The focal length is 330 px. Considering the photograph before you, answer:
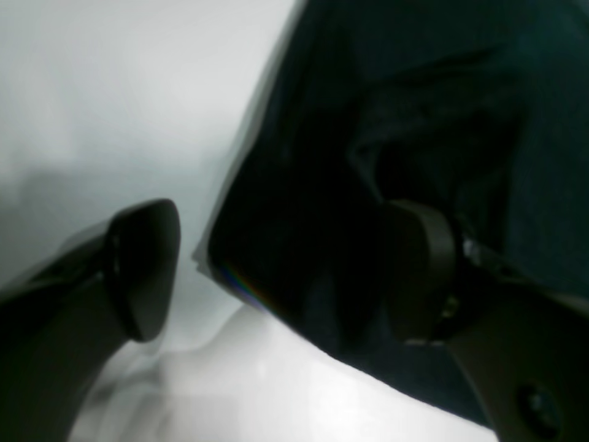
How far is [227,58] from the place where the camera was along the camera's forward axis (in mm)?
135

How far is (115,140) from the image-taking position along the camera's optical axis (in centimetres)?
11.5

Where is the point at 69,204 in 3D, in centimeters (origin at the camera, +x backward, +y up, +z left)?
(-10.7, 0.5, 7.4)

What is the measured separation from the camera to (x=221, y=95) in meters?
0.13

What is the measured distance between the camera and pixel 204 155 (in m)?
0.12

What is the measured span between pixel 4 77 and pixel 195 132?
6.4 cm

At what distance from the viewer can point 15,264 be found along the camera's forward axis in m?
0.10

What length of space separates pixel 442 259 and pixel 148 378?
0.10 m

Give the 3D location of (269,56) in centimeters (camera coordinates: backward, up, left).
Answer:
(-14.1, 6.9, 1.1)

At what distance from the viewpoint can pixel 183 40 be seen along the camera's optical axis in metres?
0.13

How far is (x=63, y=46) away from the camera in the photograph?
0.12m

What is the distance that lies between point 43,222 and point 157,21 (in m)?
0.09

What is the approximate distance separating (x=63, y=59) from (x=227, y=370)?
12.3 centimetres

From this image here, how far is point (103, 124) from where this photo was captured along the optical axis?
0.12 m

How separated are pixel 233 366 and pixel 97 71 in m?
0.12

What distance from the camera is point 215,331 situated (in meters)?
0.12

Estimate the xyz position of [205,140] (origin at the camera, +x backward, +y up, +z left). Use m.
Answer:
(-0.126, 0.030, 0.034)

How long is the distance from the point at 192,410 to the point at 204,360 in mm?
16
